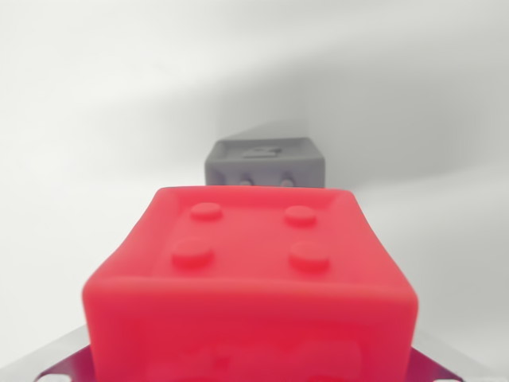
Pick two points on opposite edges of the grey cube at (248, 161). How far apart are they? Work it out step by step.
Physical size ≈ 5.4 cm
Opposite edges: (206, 160), (324, 163)
Apparent size = √((324 - 206)² + (163 - 160)²) = 118 px
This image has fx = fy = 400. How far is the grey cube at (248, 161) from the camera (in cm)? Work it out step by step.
Distance = focal length · physical size / apparent size = 400 · 5.4 / 118 = 18.3 cm
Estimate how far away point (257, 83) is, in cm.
22.2
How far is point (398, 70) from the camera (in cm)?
21.9
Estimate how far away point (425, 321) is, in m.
0.264
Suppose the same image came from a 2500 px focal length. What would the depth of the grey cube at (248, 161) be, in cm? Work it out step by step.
Distance = focal length · physical size / apparent size = 2500 · 5.4 / 118 = 114.4 cm
